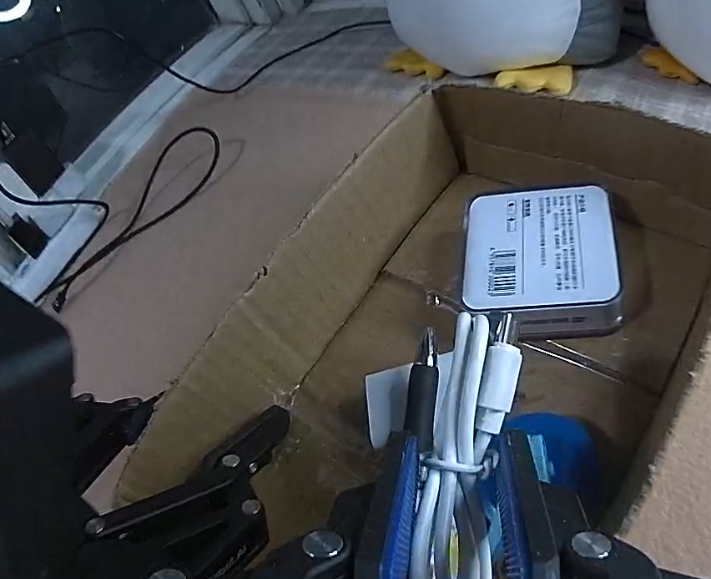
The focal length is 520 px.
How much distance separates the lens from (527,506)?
3.26 inches

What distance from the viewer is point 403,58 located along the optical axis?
15.60 inches

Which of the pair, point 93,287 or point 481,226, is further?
point 93,287

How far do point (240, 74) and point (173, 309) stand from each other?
1.012 feet

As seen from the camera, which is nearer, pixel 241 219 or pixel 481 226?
pixel 481 226

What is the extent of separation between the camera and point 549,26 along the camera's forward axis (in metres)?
0.290

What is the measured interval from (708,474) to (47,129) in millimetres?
638

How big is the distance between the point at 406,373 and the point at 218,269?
7.14 inches

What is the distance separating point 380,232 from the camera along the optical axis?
26.9cm

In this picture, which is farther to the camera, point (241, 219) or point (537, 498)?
point (241, 219)

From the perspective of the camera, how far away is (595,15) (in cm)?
28.3

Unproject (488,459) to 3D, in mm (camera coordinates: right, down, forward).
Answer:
(30, 40, 114)

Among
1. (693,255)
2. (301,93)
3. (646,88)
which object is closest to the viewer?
(693,255)

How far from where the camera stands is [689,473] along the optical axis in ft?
0.532

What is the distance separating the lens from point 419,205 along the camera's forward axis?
0.283 m

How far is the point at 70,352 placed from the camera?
0.115 metres

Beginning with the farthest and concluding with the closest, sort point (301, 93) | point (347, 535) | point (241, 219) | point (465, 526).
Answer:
point (301, 93) → point (241, 219) → point (465, 526) → point (347, 535)

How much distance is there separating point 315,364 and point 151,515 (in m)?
0.120

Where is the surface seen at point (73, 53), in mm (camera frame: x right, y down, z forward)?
(-331, -261, 477)

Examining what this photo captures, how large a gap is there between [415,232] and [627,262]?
0.114 meters

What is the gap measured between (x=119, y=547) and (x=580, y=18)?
37.4 centimetres

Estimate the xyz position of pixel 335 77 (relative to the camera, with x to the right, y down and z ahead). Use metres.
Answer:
(-0.023, -0.188, 0.436)

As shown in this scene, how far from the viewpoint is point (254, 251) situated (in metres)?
0.337
